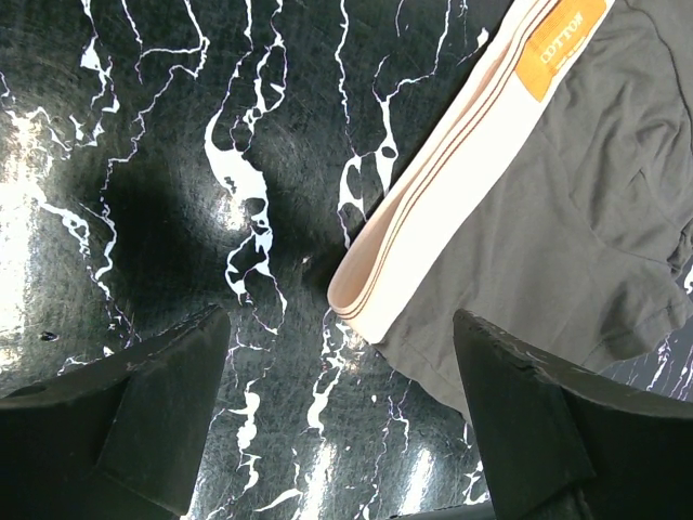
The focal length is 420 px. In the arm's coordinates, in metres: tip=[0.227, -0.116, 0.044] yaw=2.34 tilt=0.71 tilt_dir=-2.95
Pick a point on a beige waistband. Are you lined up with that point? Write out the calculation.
Beige waistband: pixel (494, 113)
Spot straight below the gripper: (306, 286)
Offset right in the picture ≈ 0.087 m
Offset up in the picture ≈ 0.074 m
Picture right, in the arm's axes = (cos(yaw), sin(yaw)) = (cos(2.34), sin(2.34)) = (-0.696, 0.718)
Picture up, in the arm's axes = (-sin(yaw), cos(yaw)) = (-0.718, -0.696)
Move = offset right × picture right + offset up × picture up = 0.087 × (-0.696, 0.718) + 0.074 × (-0.718, -0.696) = (-0.114, 0.011) m
Goal = tip + move = (0.227, -0.116) + (-0.114, 0.011) = (0.113, -0.105) m
Length of the move = √((-0.114)² + 0.011²) = 0.115 m
Lined up (within 0.02 m)? 0.115 ≥ 0.02, so no
